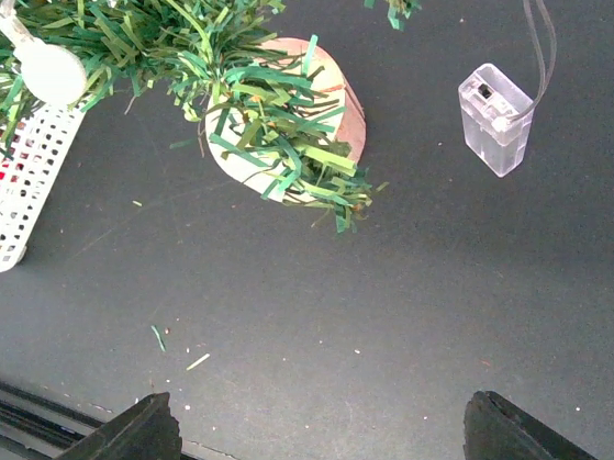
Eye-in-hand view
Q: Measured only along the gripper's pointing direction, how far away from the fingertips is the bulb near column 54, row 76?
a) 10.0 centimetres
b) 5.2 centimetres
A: b
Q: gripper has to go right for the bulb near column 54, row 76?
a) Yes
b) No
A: b
